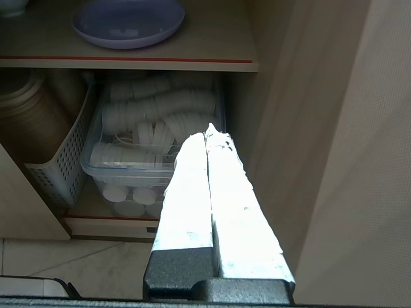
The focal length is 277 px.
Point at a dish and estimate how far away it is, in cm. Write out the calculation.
Position in the image: (129, 21)
Endpoints: (72, 24), (181, 24)
Size in the image = 181 - 72 = 109 px
Actual size ≈ 18.6 cm
Distance from the camera = focal length · actual size / size in the image = 277 · 18.6 / 109 = 47.3 cm
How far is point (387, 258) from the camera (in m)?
0.159
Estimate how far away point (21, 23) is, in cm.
51.6
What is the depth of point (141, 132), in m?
0.618
